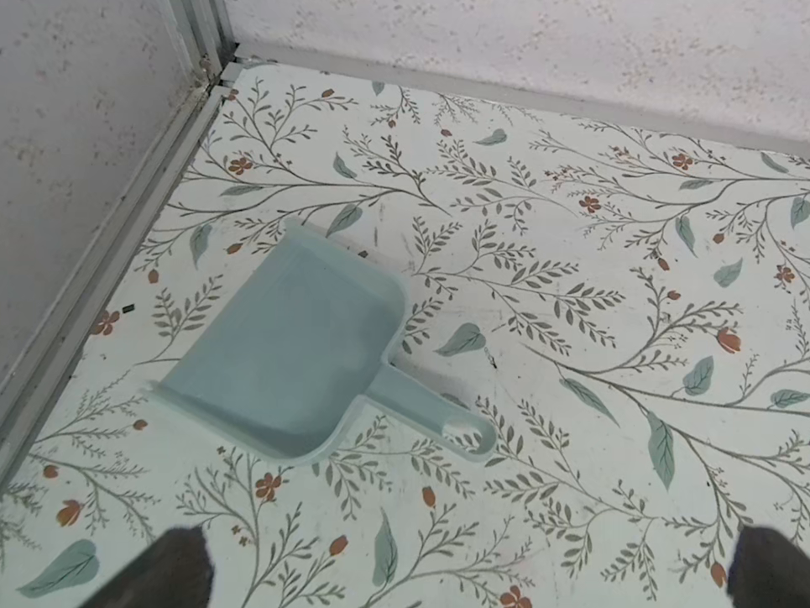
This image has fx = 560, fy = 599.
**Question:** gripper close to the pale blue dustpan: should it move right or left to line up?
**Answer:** left

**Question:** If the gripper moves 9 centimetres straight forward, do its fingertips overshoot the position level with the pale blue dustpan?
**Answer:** no

